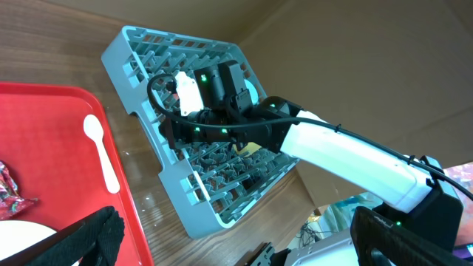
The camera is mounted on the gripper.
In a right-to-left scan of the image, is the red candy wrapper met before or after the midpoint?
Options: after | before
after
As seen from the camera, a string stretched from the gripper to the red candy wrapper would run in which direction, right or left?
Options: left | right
left
